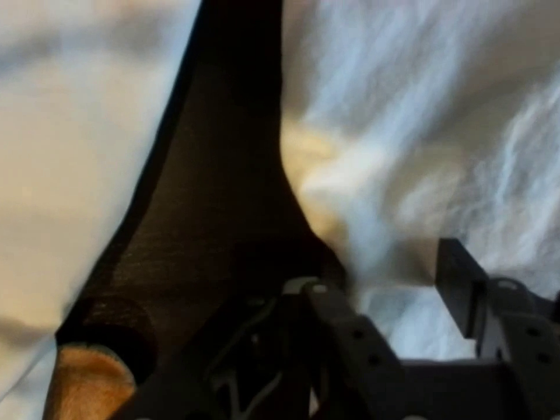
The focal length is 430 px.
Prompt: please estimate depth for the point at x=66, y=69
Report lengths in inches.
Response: ~4.8 in

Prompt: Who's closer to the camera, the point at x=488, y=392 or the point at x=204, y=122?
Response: the point at x=488, y=392

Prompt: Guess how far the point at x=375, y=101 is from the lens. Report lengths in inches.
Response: ~5.5 in

